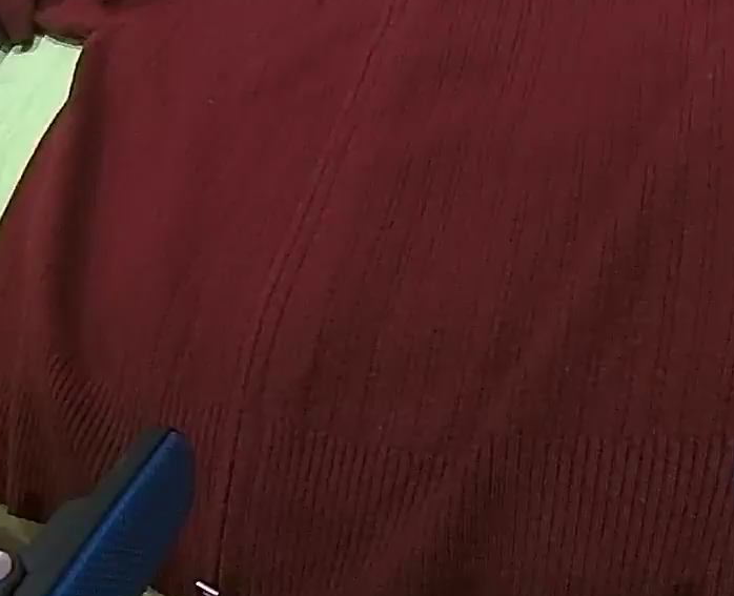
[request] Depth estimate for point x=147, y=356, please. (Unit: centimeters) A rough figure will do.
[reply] about 26 cm
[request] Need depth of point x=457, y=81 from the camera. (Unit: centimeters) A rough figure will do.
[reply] about 26 cm
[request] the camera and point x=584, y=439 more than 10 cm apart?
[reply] yep
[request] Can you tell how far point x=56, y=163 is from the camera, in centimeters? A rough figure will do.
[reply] about 32 cm
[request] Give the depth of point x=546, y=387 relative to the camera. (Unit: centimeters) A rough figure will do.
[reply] about 19 cm
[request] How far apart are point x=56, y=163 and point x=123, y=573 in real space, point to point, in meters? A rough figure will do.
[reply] about 0.29 m
